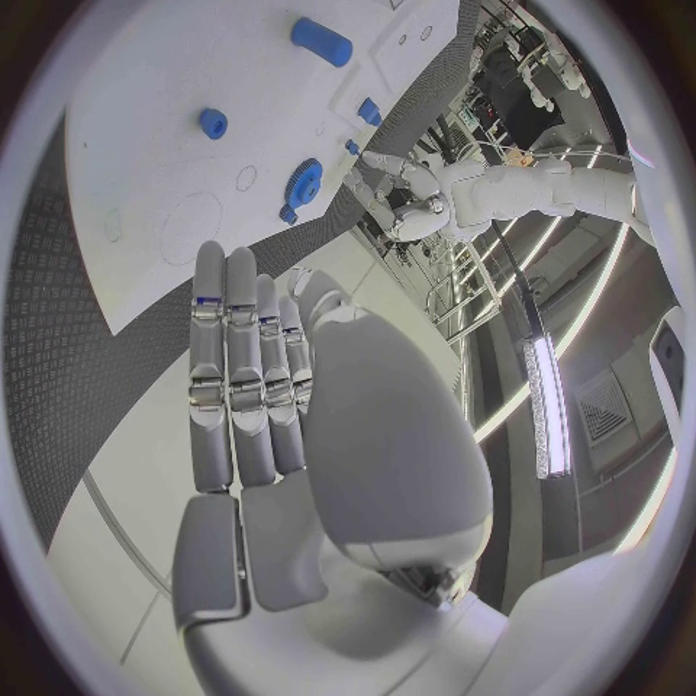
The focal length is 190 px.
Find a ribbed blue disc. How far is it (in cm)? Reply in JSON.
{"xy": [302, 183], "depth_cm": 20.7}
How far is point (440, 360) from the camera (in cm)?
122.0
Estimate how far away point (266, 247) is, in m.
0.28
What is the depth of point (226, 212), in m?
0.15
